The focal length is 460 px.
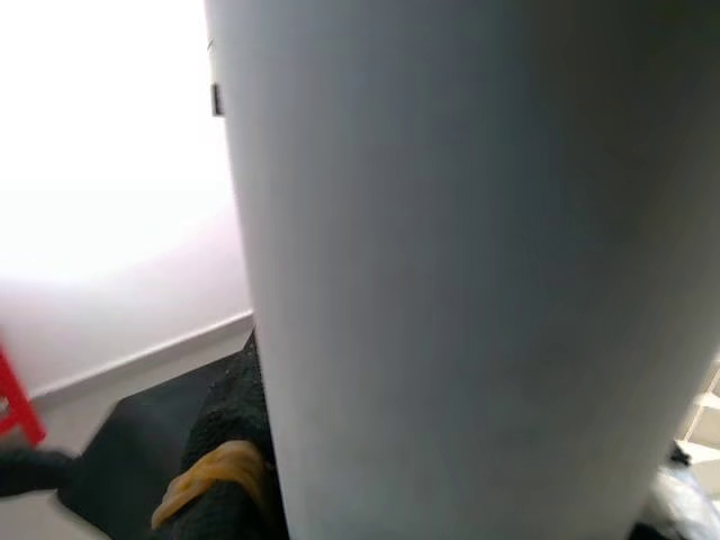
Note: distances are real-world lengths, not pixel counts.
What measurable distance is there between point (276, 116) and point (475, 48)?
0.067 feet

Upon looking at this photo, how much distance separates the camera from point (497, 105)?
0.129 ft

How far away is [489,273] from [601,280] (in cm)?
1.1

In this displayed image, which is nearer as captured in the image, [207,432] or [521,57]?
[521,57]

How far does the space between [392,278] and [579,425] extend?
2.8cm

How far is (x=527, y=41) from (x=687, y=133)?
1.7 centimetres

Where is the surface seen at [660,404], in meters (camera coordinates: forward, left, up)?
(0.055, -0.036, -0.017)

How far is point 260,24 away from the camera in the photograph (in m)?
0.044

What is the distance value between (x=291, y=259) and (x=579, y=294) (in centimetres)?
3.1

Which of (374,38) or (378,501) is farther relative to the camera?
(378,501)

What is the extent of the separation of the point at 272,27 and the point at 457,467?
2.09 inches

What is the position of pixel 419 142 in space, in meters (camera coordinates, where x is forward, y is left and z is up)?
(0.042, -0.005, 0.011)

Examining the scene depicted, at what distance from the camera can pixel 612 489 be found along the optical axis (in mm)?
60

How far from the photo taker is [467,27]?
0.037 metres

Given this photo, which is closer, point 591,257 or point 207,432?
point 591,257

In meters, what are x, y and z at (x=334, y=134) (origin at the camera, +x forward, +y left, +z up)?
(0.044, 0.002, 0.013)

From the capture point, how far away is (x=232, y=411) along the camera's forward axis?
6.7cm

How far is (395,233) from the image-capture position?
46 millimetres

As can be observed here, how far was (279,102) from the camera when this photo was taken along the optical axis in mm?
46

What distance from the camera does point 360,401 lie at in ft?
0.179

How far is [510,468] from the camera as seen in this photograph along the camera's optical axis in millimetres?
55
